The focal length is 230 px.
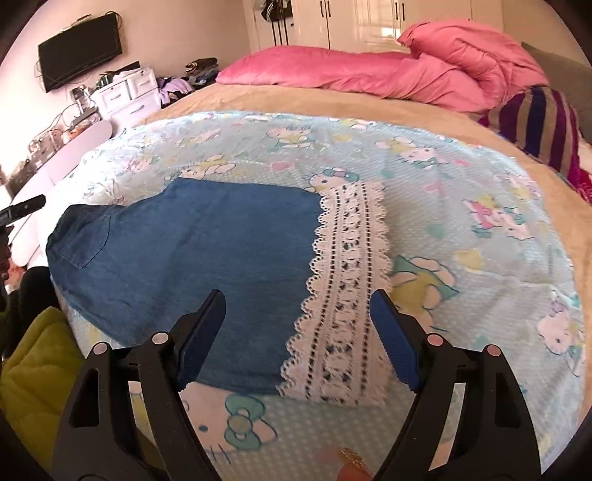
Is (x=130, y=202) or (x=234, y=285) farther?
(x=130, y=202)

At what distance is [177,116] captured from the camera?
707 millimetres

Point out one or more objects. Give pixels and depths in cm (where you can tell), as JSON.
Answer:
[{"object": "cartoon-print blanket", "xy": [463, 178], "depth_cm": 27.1}, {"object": "puffy pink duvet", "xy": [389, 74], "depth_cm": 56.8}, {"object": "tan bed cover", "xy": [296, 100], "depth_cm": 61.6}, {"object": "striped pillow", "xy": [537, 122]}, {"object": "stitched patch pocket", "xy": [89, 241]}, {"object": "pants", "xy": [192, 255], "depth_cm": 21.5}]

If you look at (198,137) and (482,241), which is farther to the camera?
(198,137)

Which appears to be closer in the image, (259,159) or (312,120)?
(259,159)

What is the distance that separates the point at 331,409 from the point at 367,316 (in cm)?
7.1

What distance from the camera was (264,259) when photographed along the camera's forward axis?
0.669 ft

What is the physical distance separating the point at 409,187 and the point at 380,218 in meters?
0.101

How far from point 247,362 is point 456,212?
269 millimetres

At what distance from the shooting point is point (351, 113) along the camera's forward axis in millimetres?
487

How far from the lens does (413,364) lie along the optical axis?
6.2 centimetres

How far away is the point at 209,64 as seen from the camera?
1849mm

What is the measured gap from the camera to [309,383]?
0.126 metres

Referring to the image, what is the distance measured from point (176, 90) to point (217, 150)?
5.916 feet

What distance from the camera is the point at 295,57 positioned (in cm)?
87.8

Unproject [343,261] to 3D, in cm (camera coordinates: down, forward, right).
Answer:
(2.1, 19.0, 4.0)

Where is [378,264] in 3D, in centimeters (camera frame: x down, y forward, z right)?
(2.3, 17.7, 6.8)

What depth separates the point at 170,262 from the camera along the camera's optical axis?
211 millimetres
